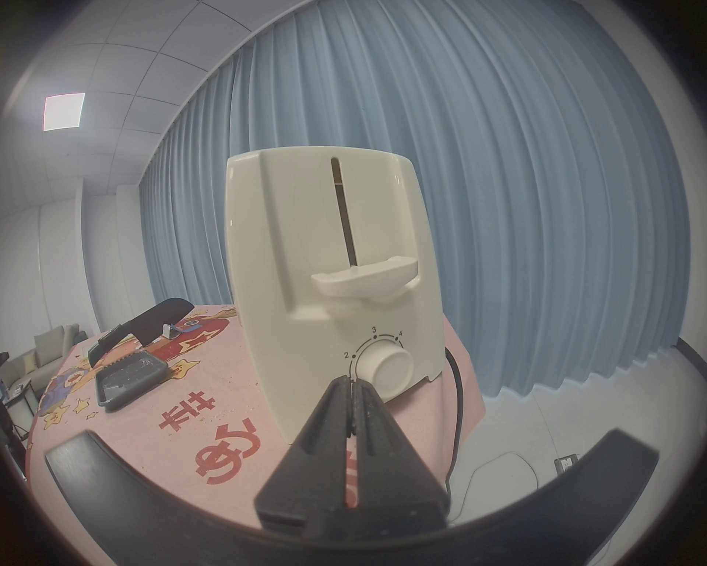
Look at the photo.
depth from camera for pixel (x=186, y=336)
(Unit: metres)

About 0.304 metres.

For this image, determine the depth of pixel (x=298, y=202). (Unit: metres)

About 0.083 metres.

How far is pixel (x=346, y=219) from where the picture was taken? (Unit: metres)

About 0.097 metres.

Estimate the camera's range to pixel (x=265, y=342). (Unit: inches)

About 3.1 inches.

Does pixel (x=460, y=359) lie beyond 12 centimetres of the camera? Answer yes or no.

Yes.

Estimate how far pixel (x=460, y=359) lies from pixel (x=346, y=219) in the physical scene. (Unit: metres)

About 0.278 metres.

